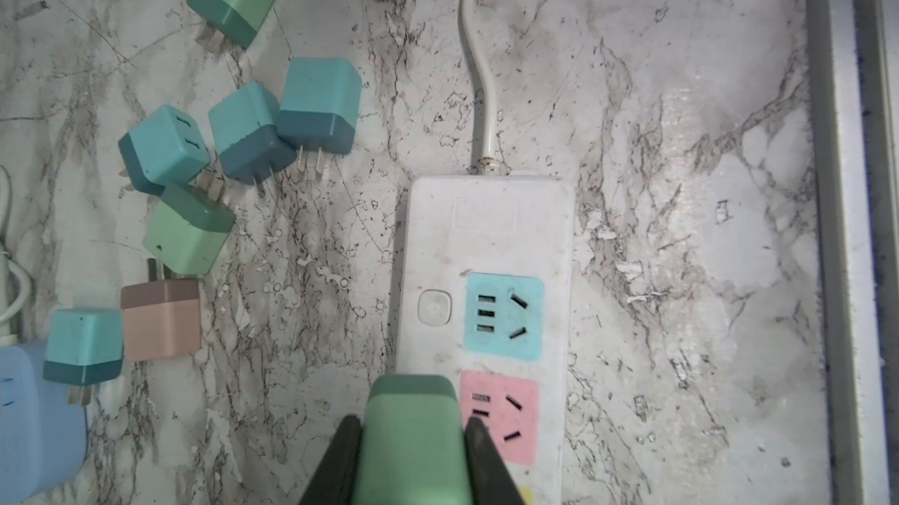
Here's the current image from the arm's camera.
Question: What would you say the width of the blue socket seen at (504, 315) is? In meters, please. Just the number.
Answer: 0.034

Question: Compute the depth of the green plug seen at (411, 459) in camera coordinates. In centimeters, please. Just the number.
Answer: 7.8

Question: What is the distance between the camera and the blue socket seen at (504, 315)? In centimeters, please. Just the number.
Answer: 16.3

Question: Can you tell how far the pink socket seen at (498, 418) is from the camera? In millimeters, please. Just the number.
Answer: 159

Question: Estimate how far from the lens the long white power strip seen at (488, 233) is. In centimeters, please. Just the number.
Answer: 16.8

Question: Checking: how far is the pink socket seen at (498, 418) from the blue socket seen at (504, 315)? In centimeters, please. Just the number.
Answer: 4.2

